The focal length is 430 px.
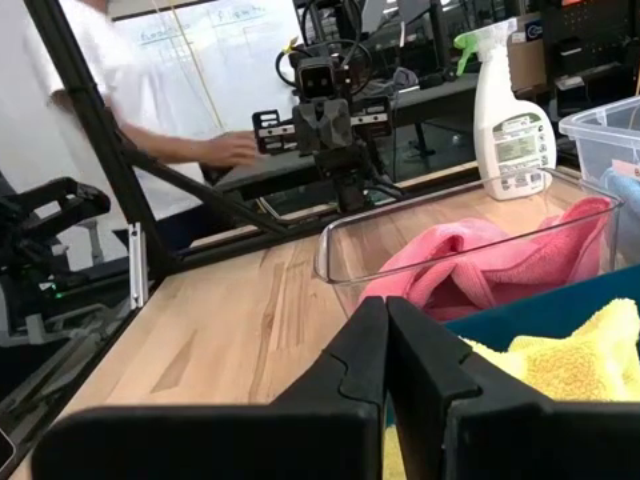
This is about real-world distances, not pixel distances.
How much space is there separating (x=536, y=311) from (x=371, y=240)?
38.0 cm

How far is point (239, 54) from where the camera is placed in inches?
115.16

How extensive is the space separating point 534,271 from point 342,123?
0.321 m

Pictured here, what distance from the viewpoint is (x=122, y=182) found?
72.0cm

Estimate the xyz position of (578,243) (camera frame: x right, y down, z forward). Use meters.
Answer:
(0.196, 0.002, 0.318)

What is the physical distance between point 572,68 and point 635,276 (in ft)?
7.539

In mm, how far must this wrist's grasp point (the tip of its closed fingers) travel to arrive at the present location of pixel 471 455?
57

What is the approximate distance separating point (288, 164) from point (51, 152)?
2.103m

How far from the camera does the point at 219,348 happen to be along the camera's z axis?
496 millimetres

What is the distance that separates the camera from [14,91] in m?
2.500

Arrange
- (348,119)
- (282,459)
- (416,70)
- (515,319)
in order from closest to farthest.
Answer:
1. (282,459)
2. (515,319)
3. (348,119)
4. (416,70)

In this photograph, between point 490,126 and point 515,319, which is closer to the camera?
point 515,319

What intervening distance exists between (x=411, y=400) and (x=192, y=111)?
313.8 centimetres

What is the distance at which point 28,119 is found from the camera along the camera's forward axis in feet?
8.352

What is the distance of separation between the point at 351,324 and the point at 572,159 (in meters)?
0.774

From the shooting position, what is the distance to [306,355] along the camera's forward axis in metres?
0.430

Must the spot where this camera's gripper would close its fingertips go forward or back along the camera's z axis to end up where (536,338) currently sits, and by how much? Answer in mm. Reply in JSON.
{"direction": "forward", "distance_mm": 157}

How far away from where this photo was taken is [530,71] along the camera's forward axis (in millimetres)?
2209

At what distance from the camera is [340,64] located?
572 millimetres

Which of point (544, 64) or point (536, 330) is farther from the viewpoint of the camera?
point (544, 64)

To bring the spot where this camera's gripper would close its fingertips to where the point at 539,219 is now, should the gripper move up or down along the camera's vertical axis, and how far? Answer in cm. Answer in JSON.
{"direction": "up", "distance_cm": 4.6}

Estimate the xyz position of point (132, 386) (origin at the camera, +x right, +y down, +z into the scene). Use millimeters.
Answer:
(-200, 157, 476)

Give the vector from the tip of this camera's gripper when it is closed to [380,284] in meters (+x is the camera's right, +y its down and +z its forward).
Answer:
(0.030, 0.015, 0.226)

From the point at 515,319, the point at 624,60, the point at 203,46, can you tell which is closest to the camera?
the point at 515,319

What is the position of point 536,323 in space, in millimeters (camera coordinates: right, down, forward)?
(150, 58, 292)

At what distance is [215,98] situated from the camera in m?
2.963

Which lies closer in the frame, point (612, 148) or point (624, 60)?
point (612, 148)
